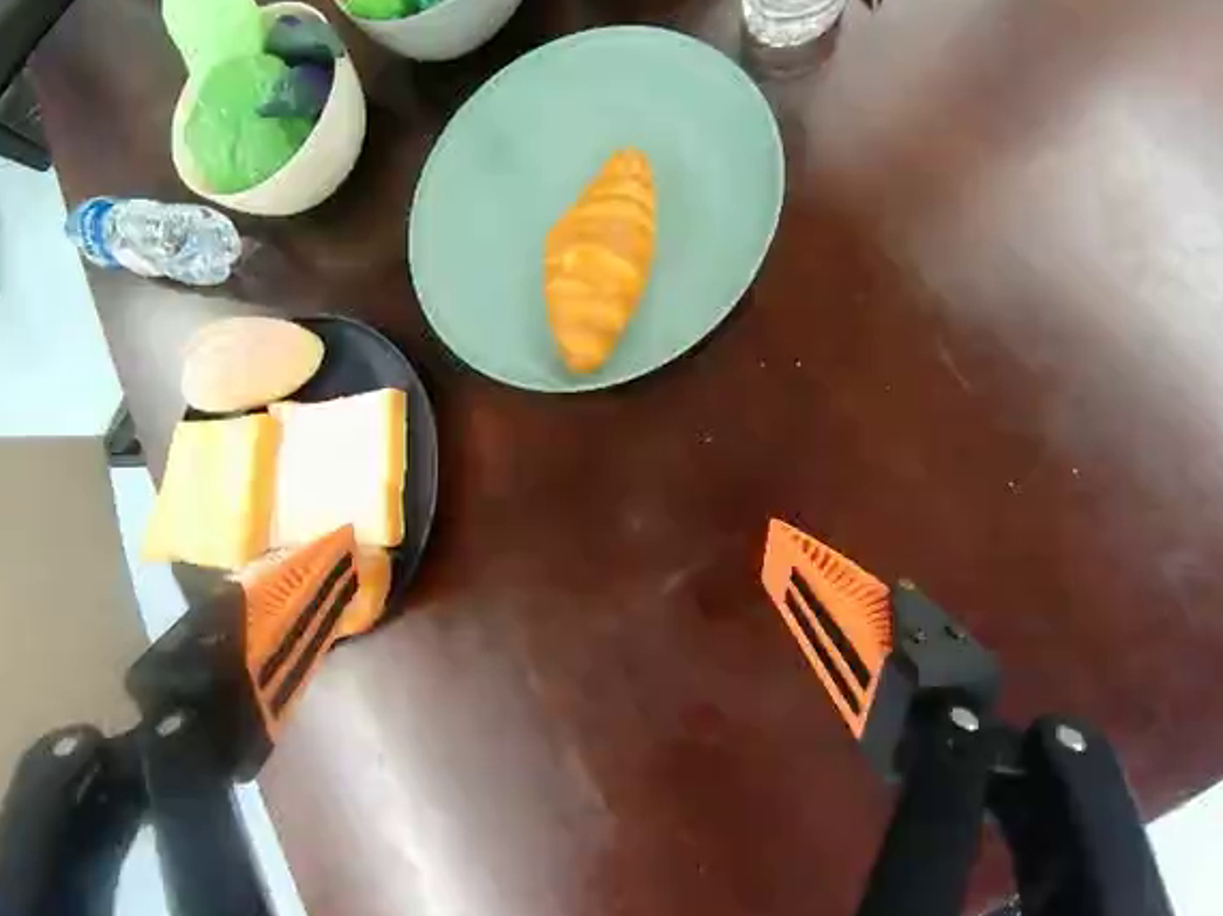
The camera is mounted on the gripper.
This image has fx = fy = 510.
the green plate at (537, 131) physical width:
25.5 cm
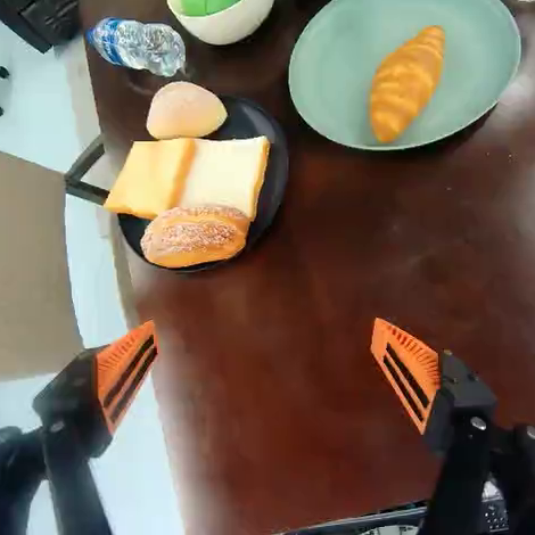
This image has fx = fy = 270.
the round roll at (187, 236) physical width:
6.1 cm
